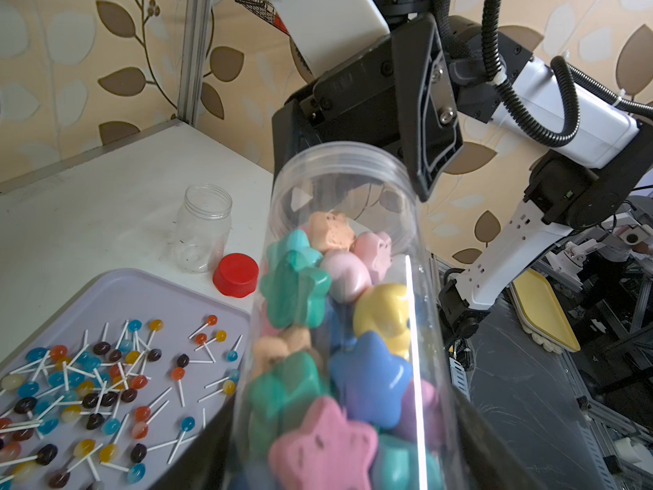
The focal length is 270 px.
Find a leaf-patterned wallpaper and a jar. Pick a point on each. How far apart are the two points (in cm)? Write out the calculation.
Leaf-patterned wallpaper: at (69, 74), depth ≈ 44.4 cm
Jar: at (202, 228), depth ≈ 39.5 cm
Difference in the image plane ≈ 34.1 cm
Depth difference = 44.4 - 39.5 = 4.9 cm
Distance = √(difference in the image plane² + depth difference²) = √(34.1² + 4.9²) = 34.5 cm
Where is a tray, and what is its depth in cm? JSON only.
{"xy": [126, 295], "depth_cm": 37.9}
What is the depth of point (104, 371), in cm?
31.2
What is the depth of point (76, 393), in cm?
28.8
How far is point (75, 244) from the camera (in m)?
0.394
